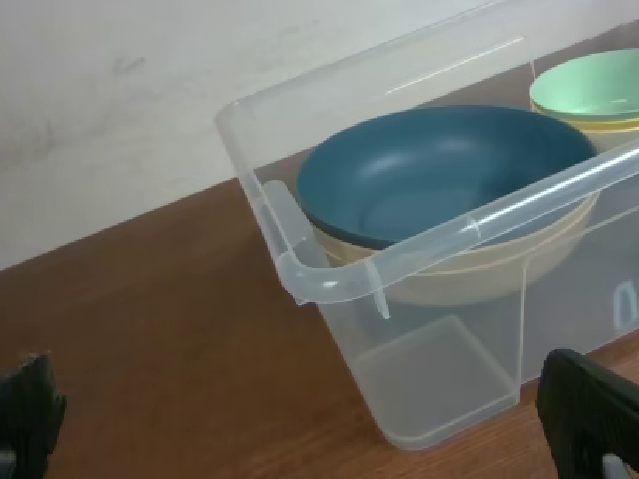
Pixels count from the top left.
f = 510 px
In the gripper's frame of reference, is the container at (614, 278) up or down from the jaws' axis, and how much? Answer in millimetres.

down by 69

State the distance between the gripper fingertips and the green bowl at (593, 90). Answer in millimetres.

442

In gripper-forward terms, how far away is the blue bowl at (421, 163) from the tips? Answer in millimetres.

331

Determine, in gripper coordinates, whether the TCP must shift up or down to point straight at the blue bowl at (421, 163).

down

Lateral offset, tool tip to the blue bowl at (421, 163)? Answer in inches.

right by 3.9

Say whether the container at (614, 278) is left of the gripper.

No.

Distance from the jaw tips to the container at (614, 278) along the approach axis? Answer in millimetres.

132

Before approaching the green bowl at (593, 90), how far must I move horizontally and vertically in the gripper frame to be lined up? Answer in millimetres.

right by 251 and down by 33

